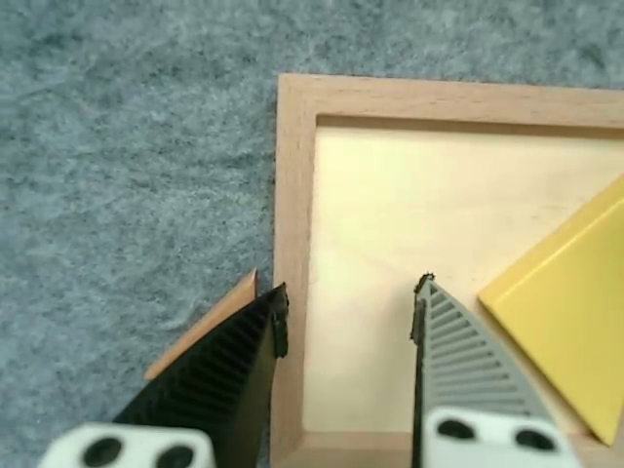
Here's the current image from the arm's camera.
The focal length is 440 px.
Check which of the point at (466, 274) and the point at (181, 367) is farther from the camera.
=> the point at (466, 274)
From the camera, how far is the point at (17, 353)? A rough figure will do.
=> 14 cm
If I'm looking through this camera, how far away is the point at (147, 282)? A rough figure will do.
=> 13 cm
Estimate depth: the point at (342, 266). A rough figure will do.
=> 13 cm
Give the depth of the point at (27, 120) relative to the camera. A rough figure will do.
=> 12 cm
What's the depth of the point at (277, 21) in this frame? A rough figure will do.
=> 12 cm
